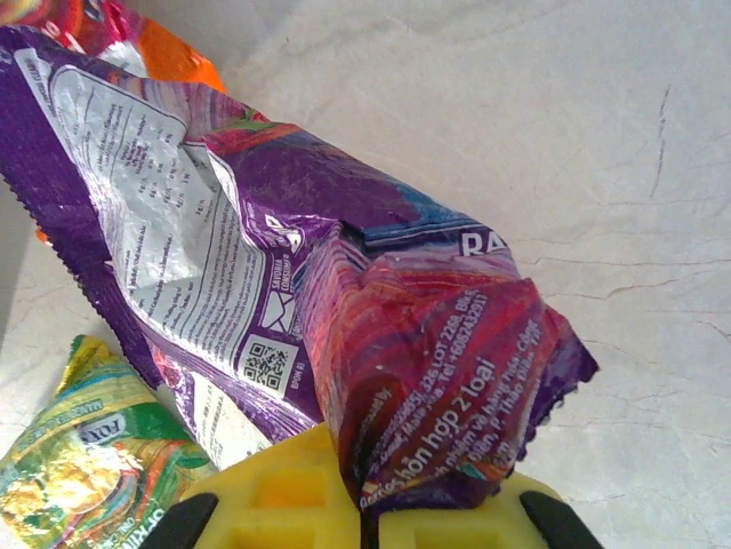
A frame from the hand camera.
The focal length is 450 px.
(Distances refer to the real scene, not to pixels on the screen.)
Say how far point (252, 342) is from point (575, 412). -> 17.8 centimetres.
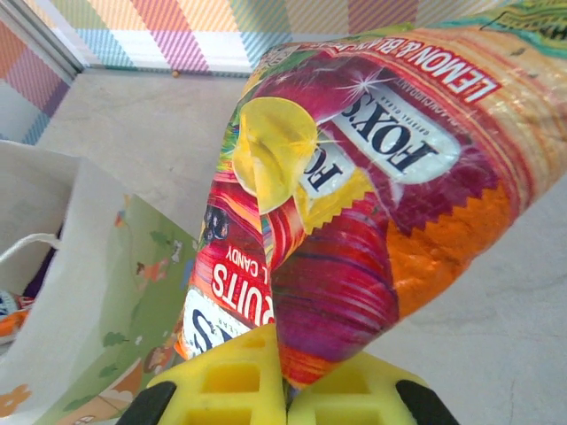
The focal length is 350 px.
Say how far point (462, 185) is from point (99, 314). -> 28.0 centimetres.
